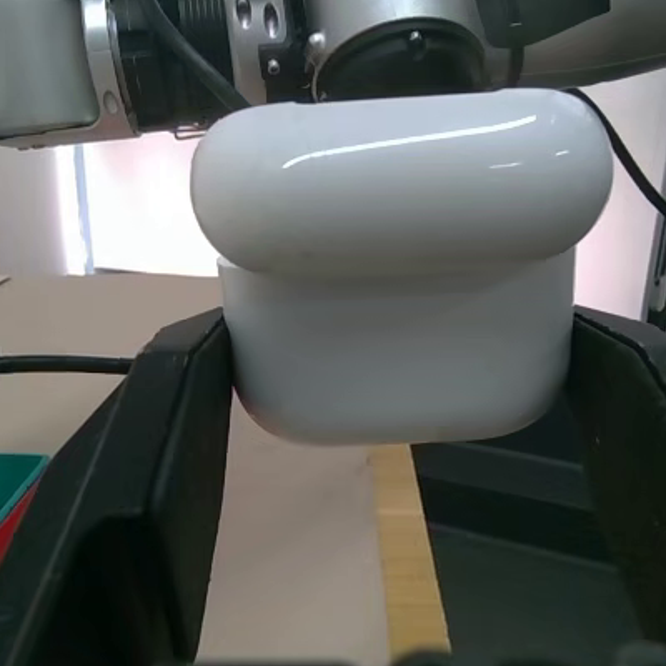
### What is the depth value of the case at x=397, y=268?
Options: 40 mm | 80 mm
80 mm

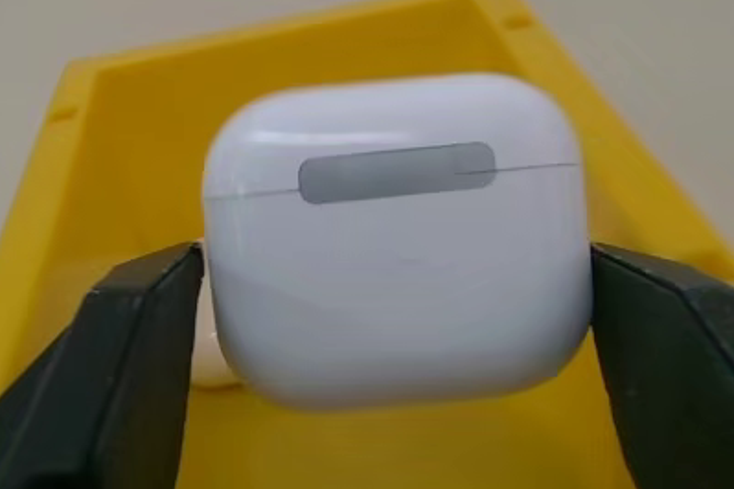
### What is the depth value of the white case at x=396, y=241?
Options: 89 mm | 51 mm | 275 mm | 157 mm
89 mm

